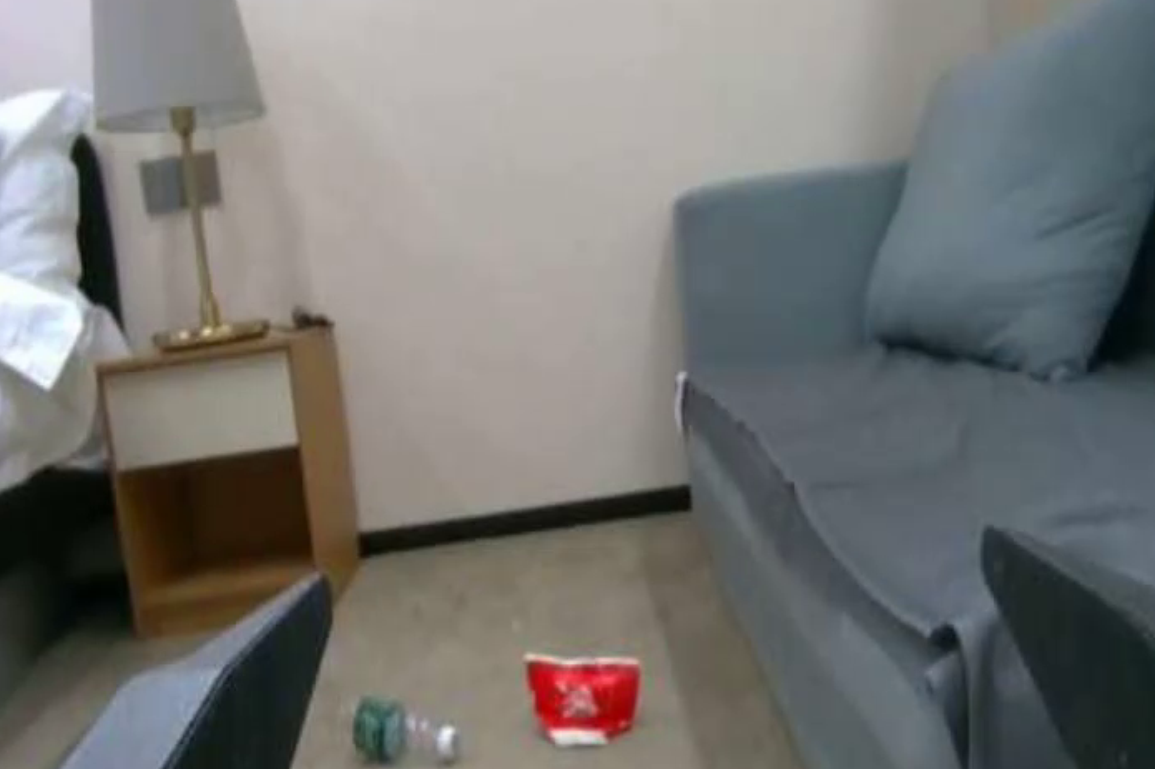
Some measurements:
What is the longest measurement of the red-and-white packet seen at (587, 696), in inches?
5.8 inches
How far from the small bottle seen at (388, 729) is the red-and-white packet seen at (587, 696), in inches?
10.9 inches
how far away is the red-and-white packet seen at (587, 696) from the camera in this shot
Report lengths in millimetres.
1144 millimetres
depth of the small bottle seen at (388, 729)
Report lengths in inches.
44.7 inches
